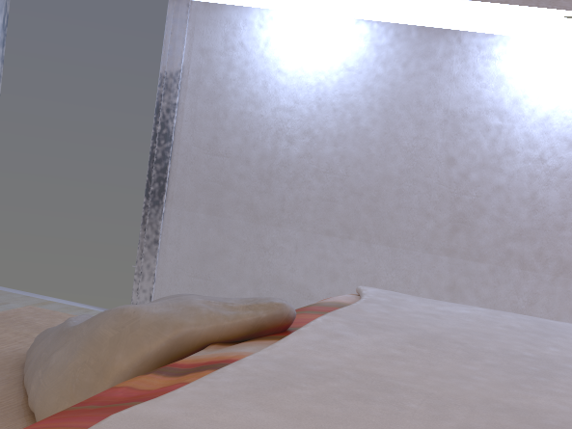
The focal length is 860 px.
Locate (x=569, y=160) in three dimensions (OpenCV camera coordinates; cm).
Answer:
(102, -19, 302)

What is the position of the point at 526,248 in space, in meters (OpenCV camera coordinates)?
(0.88, 0.12, 3.08)

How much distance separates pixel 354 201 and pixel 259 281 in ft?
1.64

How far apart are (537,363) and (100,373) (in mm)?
678

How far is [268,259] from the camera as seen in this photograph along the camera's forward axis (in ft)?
11.1

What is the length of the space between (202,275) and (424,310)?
76.6 inches

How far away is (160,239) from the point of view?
11.6 feet

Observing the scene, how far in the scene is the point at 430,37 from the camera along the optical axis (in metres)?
3.17

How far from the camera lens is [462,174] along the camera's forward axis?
10.3 feet

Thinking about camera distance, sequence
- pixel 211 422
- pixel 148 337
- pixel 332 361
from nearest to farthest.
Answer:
pixel 211 422, pixel 332 361, pixel 148 337

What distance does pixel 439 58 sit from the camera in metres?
3.17

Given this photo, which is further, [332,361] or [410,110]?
[410,110]

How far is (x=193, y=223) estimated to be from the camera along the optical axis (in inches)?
138

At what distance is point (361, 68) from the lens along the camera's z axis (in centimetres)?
326

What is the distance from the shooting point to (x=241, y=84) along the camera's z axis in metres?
3.41

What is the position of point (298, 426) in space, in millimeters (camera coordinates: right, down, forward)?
(12, 211, 842)

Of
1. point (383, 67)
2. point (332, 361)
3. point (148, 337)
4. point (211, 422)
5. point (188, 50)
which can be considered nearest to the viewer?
point (211, 422)

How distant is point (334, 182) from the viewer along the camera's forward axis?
10.8ft

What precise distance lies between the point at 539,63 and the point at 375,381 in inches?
89.1

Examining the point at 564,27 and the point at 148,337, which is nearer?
the point at 148,337

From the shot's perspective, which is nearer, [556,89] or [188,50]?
[556,89]

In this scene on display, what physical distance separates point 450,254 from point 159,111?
1.31 meters

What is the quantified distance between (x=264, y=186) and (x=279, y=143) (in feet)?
0.59
